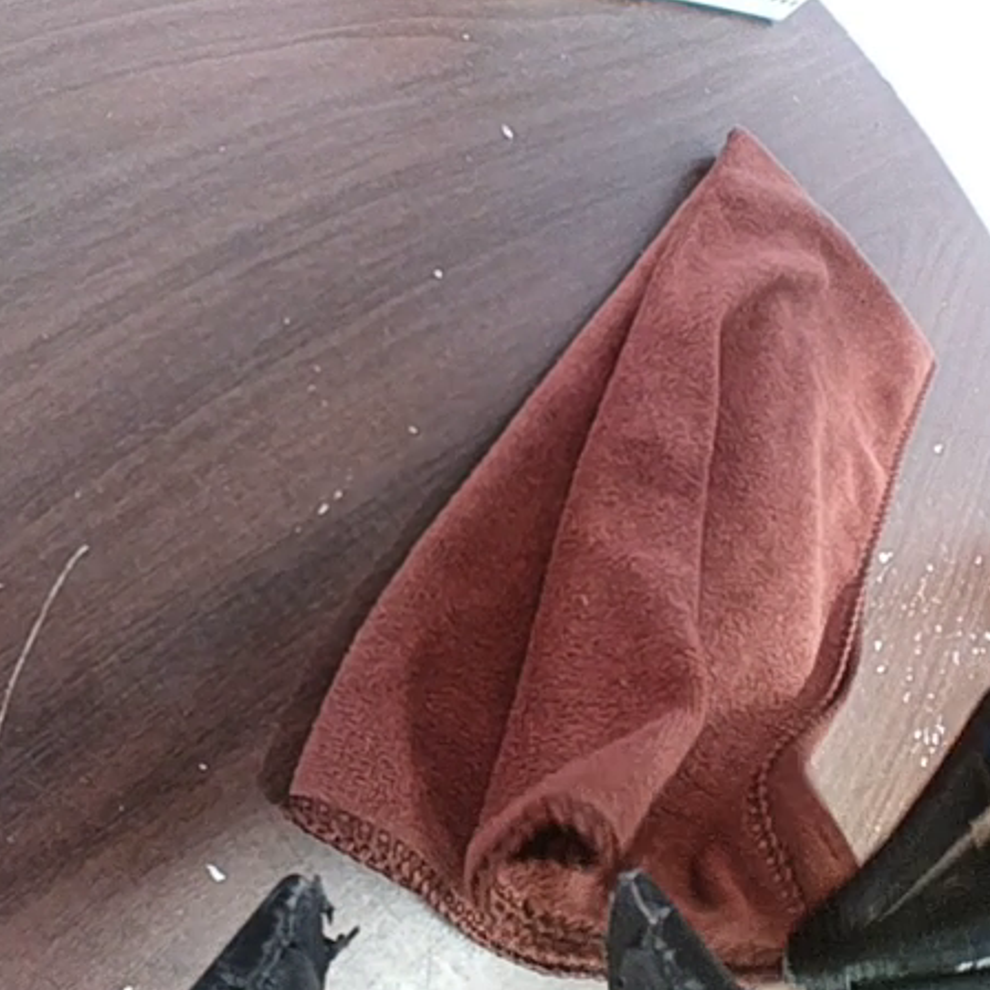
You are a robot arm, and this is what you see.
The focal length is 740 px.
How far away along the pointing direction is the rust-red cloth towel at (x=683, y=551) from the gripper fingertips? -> approximately 11.0 centimetres
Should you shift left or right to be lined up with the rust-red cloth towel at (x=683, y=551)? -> right
